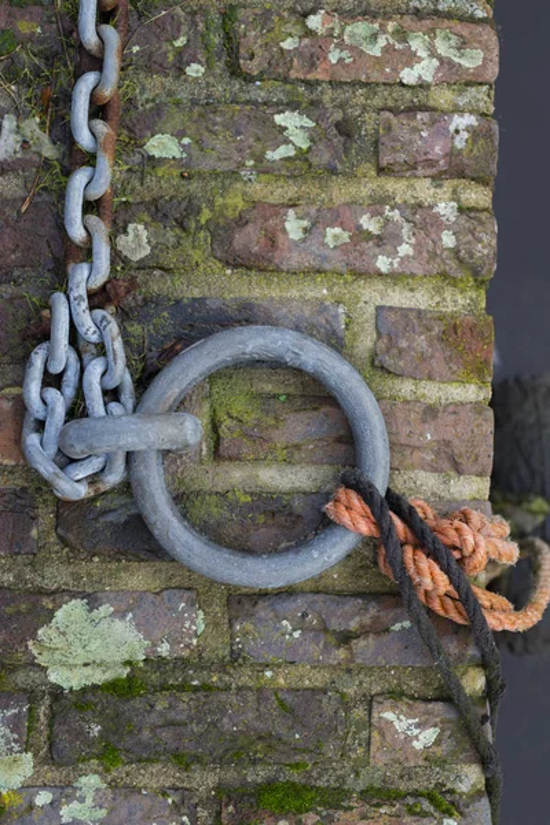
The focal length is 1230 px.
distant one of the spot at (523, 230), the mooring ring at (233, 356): The spot at (523, 230).
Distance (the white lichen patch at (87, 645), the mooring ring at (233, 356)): 23.7 cm.
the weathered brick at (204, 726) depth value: 89.3 cm.
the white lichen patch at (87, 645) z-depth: 89.5 cm.
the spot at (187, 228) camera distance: 90.6 cm.
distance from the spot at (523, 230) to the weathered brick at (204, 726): 55.5 cm.
